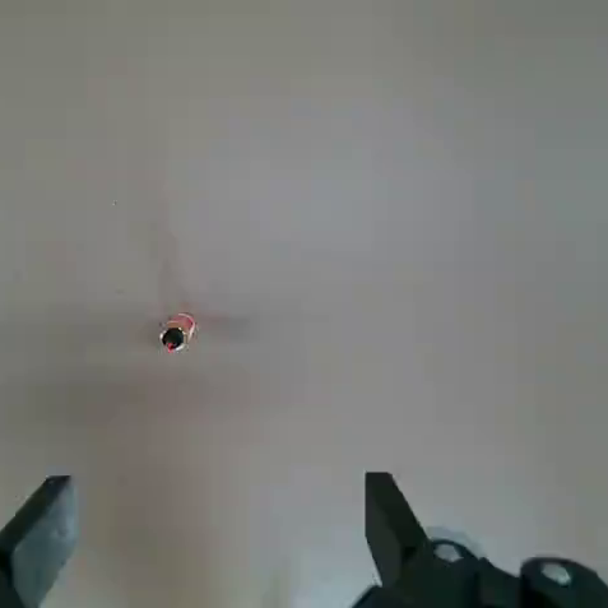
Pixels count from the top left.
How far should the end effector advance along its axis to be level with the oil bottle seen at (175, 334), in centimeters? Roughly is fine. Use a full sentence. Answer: Measured along the approach axis, the fingertips are short of the oil bottle seen at (175, 334) by 41 cm.
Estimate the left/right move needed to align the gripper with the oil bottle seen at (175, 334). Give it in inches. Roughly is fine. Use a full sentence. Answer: The sideways correction needed to align the end effector with the oil bottle seen at (175, 334) is 3 in to the left.
